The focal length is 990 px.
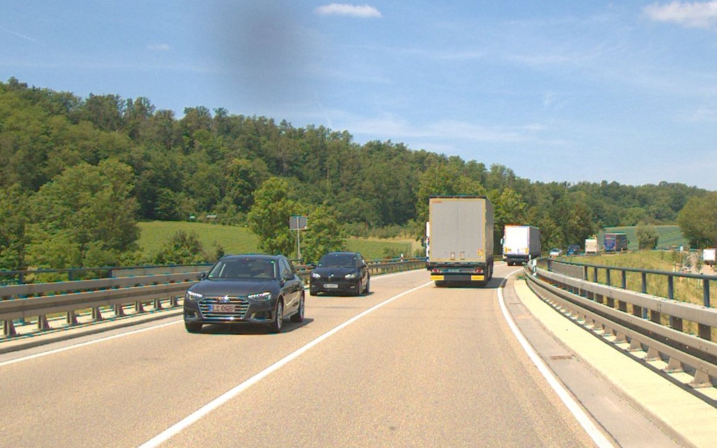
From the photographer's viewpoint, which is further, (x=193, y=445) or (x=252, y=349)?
(x=252, y=349)

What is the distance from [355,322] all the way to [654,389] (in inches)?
486

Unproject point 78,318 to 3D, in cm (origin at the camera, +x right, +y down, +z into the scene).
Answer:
(-552, 179, 2015)

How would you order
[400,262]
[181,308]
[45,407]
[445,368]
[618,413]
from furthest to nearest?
1. [400,262]
2. [181,308]
3. [445,368]
4. [45,407]
5. [618,413]

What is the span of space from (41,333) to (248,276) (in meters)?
5.23

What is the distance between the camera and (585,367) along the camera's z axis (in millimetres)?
13605

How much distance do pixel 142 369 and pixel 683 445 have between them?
7.83m

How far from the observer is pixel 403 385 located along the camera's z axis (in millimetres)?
11720

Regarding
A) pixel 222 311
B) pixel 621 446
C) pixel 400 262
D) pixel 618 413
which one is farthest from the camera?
pixel 400 262

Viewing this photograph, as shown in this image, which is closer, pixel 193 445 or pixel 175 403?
pixel 193 445

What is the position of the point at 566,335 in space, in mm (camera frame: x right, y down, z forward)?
(3774, 1932, 17766)

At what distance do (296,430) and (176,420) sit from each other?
126 cm

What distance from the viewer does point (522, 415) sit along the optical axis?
31.4 ft

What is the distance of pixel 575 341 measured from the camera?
1650 centimetres

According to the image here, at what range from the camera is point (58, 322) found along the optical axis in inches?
820

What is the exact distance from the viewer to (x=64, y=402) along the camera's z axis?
34.5ft

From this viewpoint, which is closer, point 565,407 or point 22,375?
point 565,407

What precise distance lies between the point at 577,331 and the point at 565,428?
31.5 ft

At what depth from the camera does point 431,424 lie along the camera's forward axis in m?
8.99

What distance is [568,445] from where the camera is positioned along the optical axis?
795 centimetres

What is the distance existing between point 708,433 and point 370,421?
3073 millimetres

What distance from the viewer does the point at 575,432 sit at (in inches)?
335

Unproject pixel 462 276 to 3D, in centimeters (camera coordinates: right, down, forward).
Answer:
(458, 221, 4320)
